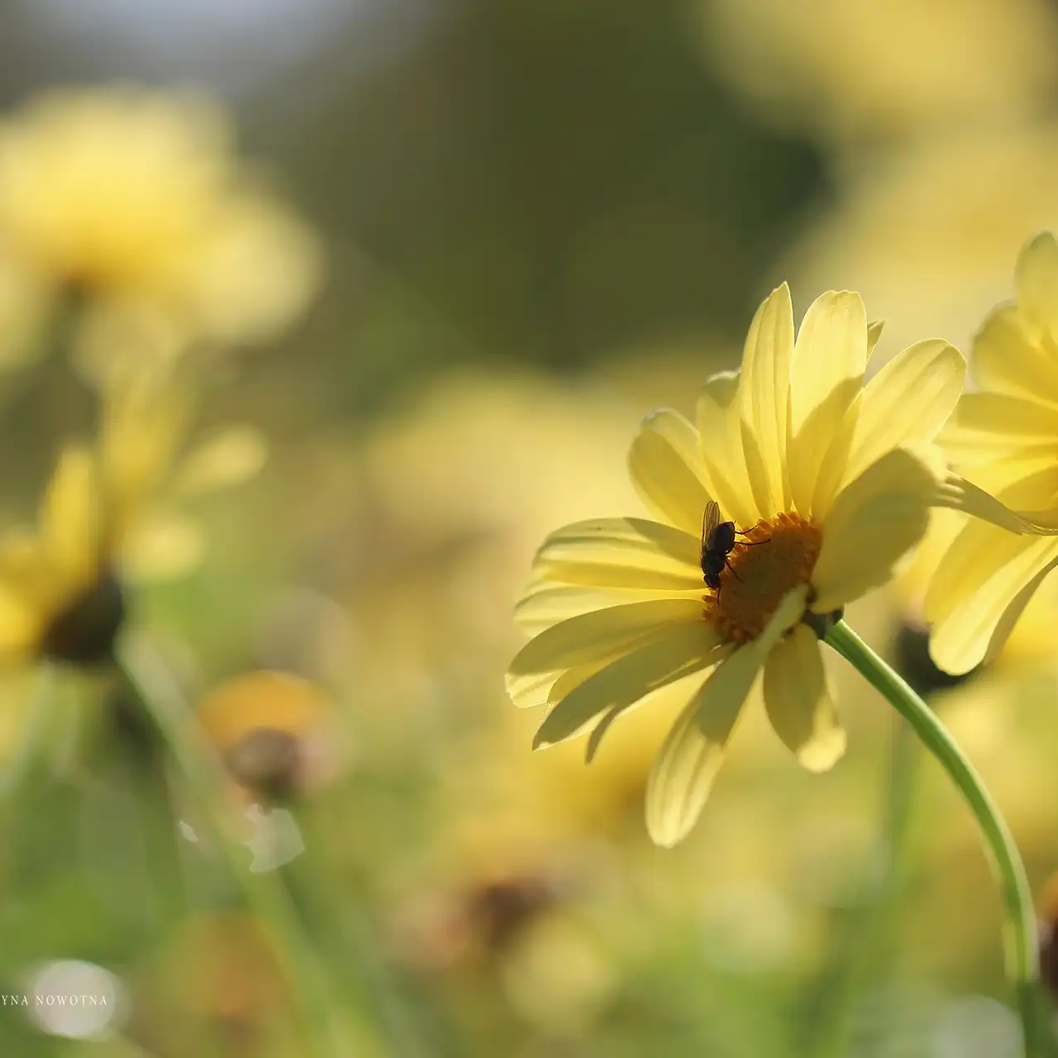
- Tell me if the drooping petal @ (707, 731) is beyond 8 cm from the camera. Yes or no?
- yes
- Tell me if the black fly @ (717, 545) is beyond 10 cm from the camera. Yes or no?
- yes
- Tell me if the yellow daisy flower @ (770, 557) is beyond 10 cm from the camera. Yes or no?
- yes
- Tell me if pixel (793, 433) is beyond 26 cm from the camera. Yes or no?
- no
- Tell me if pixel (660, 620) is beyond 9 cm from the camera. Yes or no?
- yes
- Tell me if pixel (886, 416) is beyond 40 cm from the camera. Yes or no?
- no
